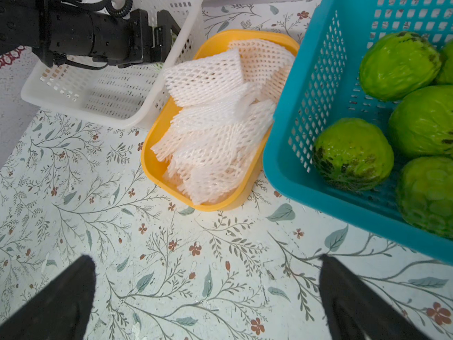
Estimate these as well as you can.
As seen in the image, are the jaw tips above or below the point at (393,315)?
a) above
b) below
a
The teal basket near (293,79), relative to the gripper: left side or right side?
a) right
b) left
a
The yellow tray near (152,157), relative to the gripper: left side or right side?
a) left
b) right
a
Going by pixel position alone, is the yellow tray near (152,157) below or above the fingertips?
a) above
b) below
a
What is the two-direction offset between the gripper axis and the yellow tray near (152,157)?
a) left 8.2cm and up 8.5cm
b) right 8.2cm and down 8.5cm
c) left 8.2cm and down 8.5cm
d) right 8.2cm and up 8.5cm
c
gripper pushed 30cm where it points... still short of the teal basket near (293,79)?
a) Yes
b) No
b
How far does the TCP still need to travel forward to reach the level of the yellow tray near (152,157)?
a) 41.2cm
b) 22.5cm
b
